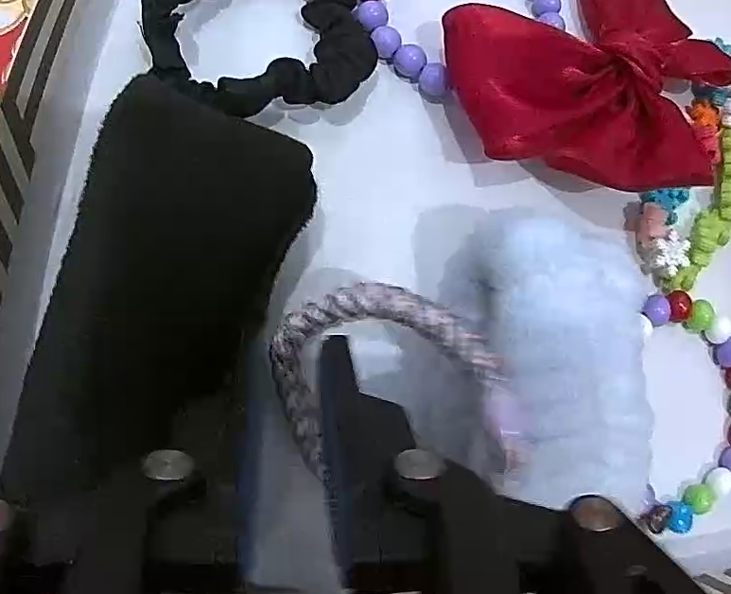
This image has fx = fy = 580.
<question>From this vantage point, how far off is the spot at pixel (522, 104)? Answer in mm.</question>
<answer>about 140 millimeters</answer>
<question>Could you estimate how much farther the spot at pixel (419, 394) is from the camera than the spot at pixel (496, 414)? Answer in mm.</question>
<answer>about 22 millimeters</answer>
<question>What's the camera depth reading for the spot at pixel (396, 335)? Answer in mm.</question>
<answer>about 139 millimeters</answer>
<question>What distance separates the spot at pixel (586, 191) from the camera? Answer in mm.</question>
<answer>about 164 millimeters</answer>
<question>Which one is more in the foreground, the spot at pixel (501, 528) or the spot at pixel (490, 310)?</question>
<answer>the spot at pixel (501, 528)</answer>
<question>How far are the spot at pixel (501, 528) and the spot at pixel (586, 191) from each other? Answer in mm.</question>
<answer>about 120 millimeters</answer>
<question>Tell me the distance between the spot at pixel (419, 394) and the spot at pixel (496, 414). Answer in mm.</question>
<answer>about 26 millimeters</answer>
